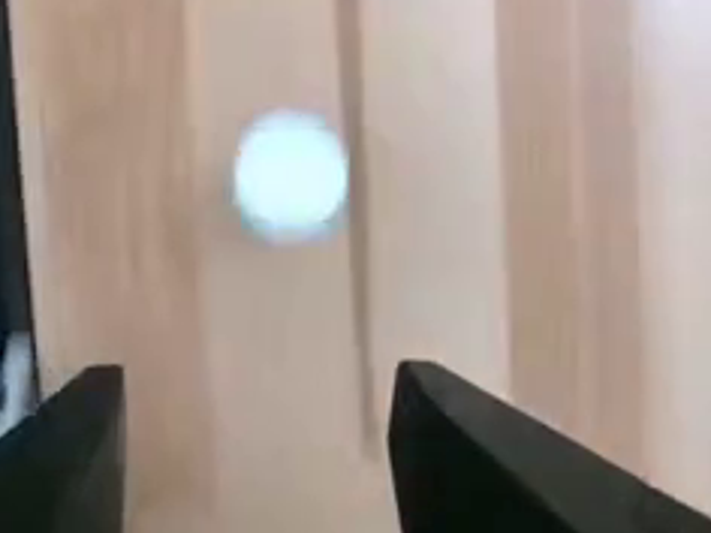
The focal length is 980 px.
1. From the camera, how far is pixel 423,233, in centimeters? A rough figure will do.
29 cm
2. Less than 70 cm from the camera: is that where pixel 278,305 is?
yes
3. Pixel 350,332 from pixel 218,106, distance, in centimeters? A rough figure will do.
8 cm
